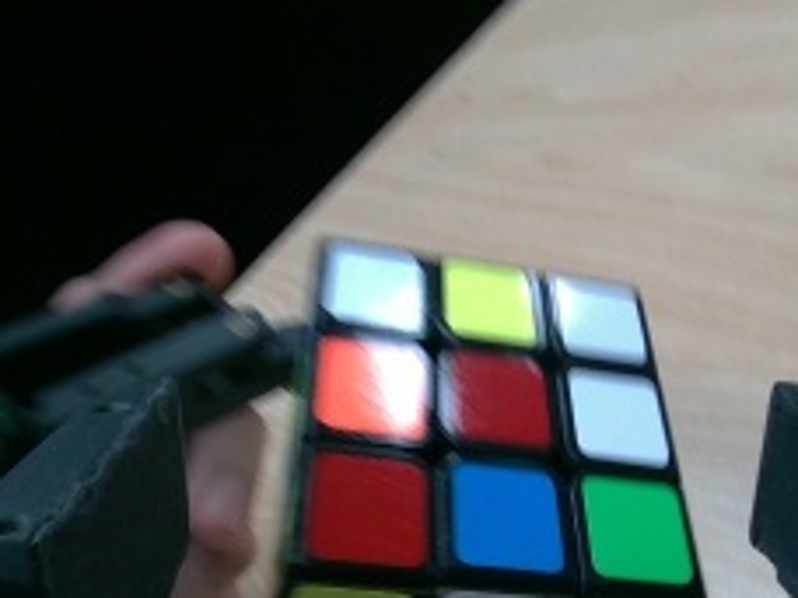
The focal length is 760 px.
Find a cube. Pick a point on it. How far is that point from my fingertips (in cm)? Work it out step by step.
Where the fingertips would meet: pixel (467, 422), depth ≈ 11.2 cm
Cube: pixel (481, 449), depth ≈ 11.8 cm
Ahead = object depth - fingertip depth = 11.8 - 11.2 = 0.6 cm
Right of the fingertips ≈ 0.3 cm
Down from the fingertips ≈ 0.5 cm
Total distance = sqrt(ahead^2 + right^2 + down^2) = sqrt(0.6^2 + 0.3^2 + 0.5^2) = 0.8 cm
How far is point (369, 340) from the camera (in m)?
0.13
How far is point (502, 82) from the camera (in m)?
0.46
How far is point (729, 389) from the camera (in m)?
0.23
